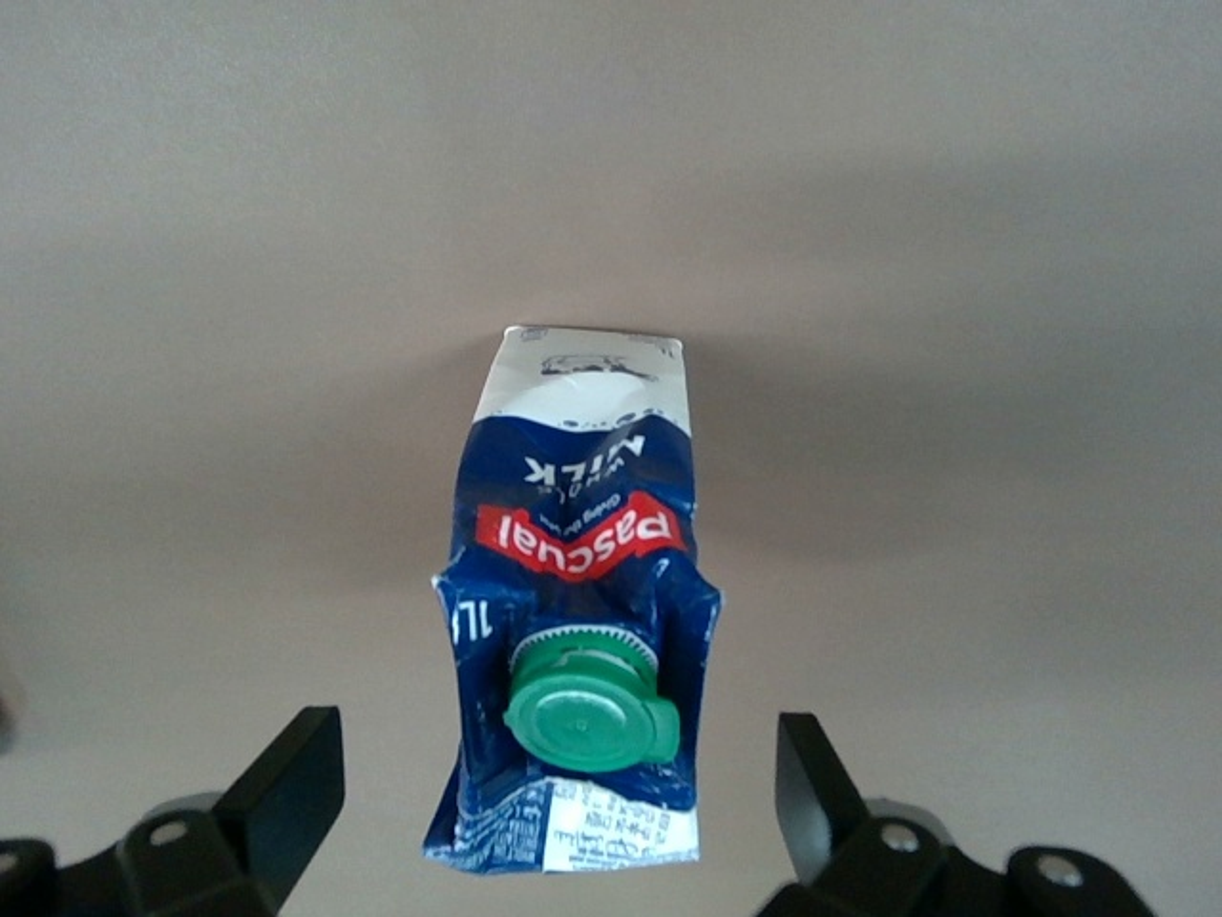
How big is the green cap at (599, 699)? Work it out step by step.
Real size ≈ 3.0 cm
Edges: (510, 699), (667, 699)
Size in pixels = 667 - 510 = 157 px
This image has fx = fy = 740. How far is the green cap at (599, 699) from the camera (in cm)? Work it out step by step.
Distance from the camera = focal length · real size / size in pixels = 740 · 3.0 / 157 = 14.1 cm
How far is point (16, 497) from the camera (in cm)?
34.7
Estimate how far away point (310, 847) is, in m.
0.135
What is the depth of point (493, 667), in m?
0.150
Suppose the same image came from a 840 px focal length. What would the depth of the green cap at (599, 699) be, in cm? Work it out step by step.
Distance from the camera = focal length · real size / size in pixels = 840 · 3.0 / 157 = 16.1 cm
